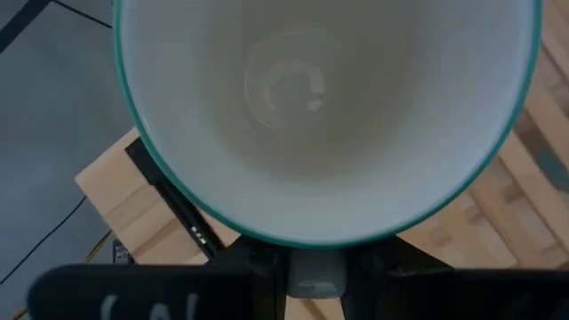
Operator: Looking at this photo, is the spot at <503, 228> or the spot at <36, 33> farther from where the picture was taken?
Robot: The spot at <36, 33>.
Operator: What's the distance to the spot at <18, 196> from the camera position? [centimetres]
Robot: 139 centimeters.
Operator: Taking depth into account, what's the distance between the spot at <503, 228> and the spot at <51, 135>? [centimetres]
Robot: 168 centimeters.
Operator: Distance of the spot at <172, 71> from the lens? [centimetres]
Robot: 8 centimeters.
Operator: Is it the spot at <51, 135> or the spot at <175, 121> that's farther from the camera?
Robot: The spot at <51, 135>.
